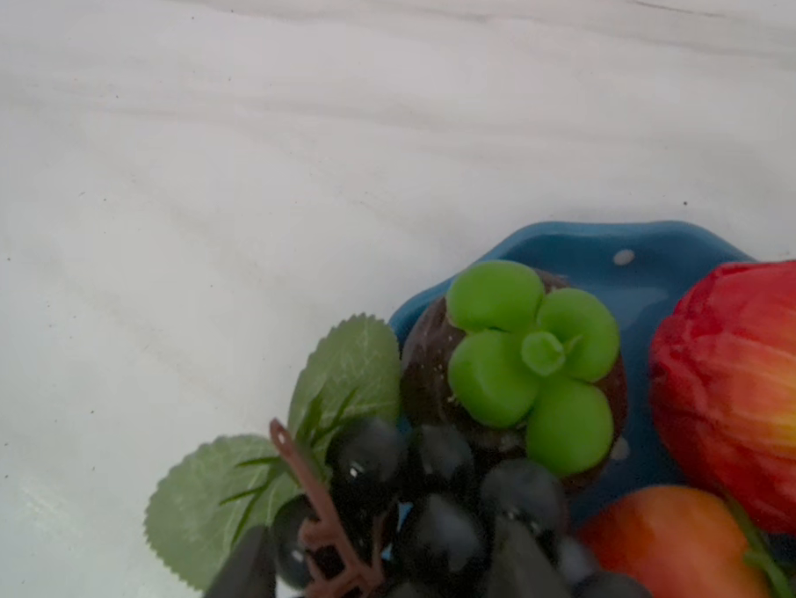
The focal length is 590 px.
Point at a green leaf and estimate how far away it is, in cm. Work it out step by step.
Location: (218, 494)
Endpoints: (161, 557), (270, 443)
Size in pixels = √((270 − 161)² + (557 − 443)²) = 158 px
Real size ≈ 3.2 cm
Depth = focal length × real size / size in pixels = 590 × 3.2 / 158 = 11.9 cm
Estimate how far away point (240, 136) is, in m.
0.232
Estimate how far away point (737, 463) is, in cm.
14.0
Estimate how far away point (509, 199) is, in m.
0.225
